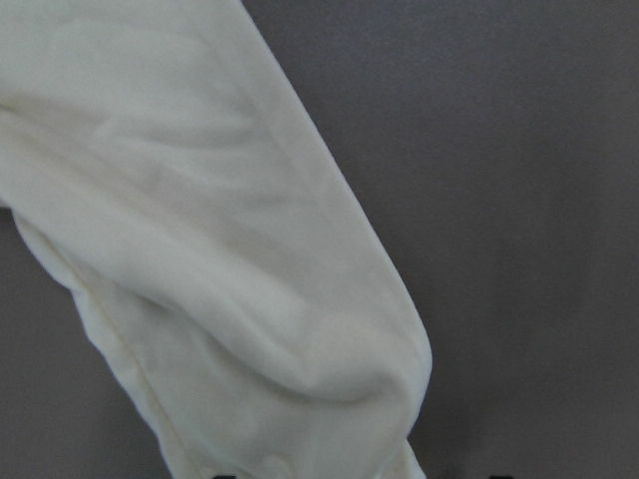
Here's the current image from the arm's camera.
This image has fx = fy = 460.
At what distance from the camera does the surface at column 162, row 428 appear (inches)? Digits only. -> 6.5
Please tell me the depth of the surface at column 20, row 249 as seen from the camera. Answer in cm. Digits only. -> 15.9
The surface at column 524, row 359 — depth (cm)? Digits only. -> 16.4
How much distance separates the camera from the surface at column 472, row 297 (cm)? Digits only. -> 16.1
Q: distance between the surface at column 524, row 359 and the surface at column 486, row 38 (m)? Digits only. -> 0.111
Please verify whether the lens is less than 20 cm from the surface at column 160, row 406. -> Yes.
